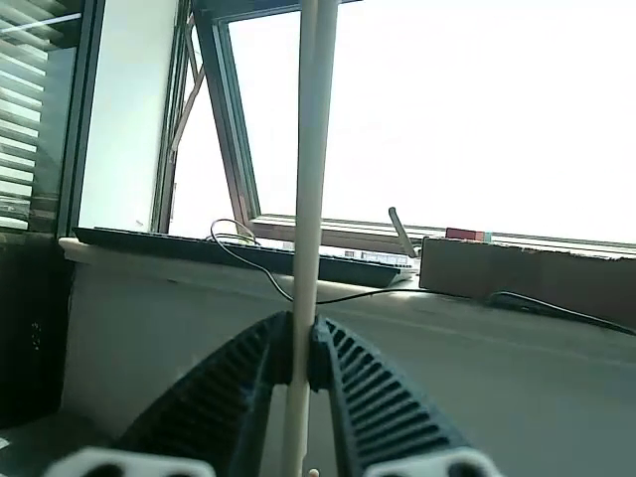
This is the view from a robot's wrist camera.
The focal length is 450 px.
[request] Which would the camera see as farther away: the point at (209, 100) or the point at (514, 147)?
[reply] the point at (209, 100)
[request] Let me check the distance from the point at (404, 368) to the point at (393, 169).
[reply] 476 millimetres
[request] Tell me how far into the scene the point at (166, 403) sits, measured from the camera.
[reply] 90 millimetres
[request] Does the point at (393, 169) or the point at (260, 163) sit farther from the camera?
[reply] the point at (260, 163)
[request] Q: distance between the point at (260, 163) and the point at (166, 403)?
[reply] 909 millimetres
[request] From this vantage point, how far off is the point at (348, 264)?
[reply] 457 millimetres
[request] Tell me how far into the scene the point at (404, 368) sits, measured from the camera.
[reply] 442 millimetres
